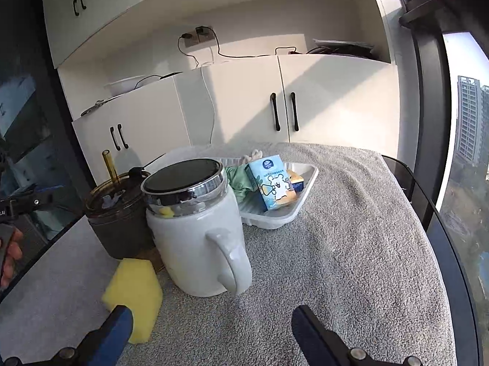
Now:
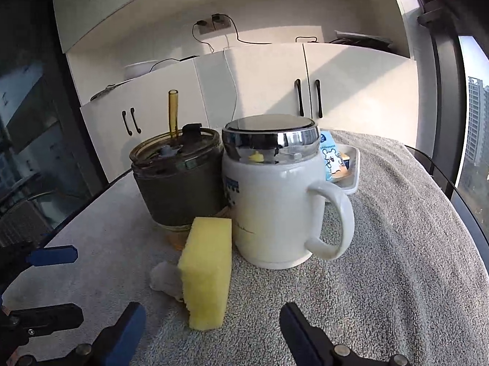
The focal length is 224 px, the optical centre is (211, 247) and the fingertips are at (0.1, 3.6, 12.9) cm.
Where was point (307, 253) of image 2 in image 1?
[222, 286]
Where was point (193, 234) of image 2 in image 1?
[118, 274]
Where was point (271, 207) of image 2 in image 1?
[178, 252]
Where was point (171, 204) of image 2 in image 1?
[116, 243]
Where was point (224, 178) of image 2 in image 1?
[148, 225]
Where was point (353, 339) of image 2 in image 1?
[251, 365]
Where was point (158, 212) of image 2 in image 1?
[109, 248]
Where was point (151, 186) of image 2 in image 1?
[99, 230]
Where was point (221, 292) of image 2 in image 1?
[142, 318]
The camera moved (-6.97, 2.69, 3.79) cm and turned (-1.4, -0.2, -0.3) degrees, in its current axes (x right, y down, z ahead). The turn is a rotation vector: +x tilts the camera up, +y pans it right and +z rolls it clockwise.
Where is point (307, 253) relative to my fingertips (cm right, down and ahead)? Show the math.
In image 1: (222, 286)
Lens distortion: too large to triangulate
Depth ≈ 18.7 cm
Right of the camera ≈ 8.6 cm
Down from the camera ≈ 0.6 cm
From the fingertips = (right, down, depth) − fingertips = (8.6, 0.6, 18.7) − (0.1, 3.6, 12.9) = (8.5, -3.0, 5.8) cm
Would closing now pinch that exact spot? no
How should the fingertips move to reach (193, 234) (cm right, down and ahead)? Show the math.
In image 1: (118, 274)
Lens distortion: too large to triangulate
Depth ≈ 14.6 cm
Right of the camera = (x − centre x) × depth ÷ focal length = (193 − 211) × 14.6 ÷ 224 = -1.2 cm
Down from the camera = (y − centre y) × depth ÷ focal length = (234 − 247) × 14.6 ÷ 224 = -0.8 cm
From the fingertips = (right, down, depth) − fingertips = (-1.2, -0.8, 14.6) − (0.1, 3.6, 12.9) = (-1.3, -4.4, 1.7) cm
Would closing now pinch that exact spot? no
